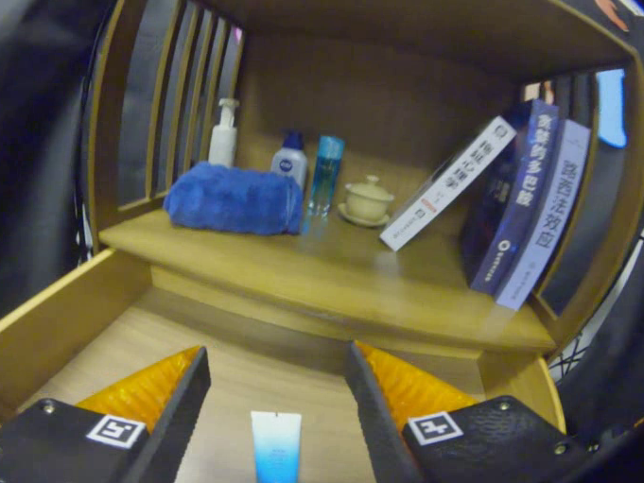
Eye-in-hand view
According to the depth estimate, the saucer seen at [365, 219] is 18.7 inches from the camera.
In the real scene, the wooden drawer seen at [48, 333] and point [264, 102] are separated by 21.1 inches, point to point.
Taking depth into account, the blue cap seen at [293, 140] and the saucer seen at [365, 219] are 7.5 inches apart.
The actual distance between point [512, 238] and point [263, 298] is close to 11.3 inches.
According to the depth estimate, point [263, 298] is 10.6 inches from the camera.
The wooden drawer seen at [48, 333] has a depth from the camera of 7.9 inches.
